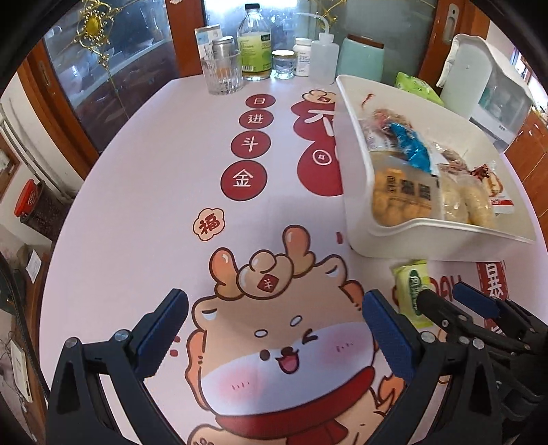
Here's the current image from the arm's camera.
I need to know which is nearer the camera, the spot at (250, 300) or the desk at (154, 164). The spot at (250, 300)
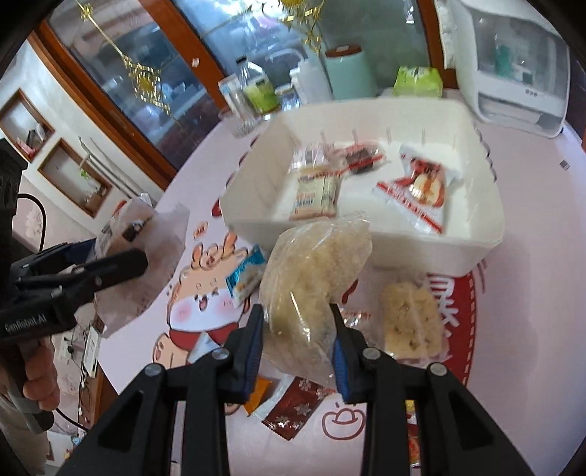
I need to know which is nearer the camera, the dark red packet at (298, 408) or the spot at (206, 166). The dark red packet at (298, 408)
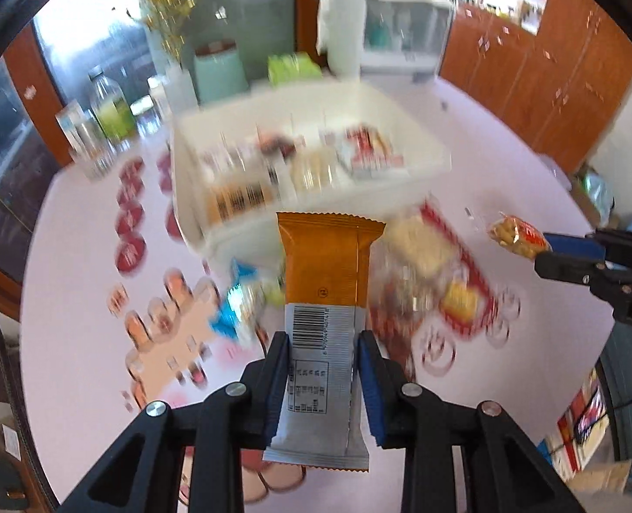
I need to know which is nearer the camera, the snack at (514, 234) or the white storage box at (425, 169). The snack
